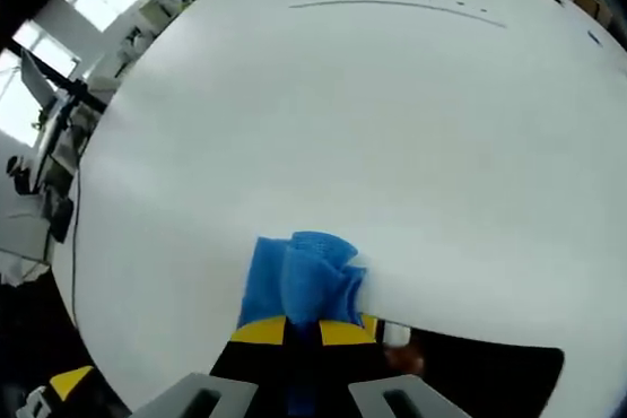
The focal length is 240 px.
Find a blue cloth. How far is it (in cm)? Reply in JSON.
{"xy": [303, 280], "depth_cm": 10.5}
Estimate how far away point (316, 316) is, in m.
0.102
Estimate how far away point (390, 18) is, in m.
0.185
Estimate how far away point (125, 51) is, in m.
2.778
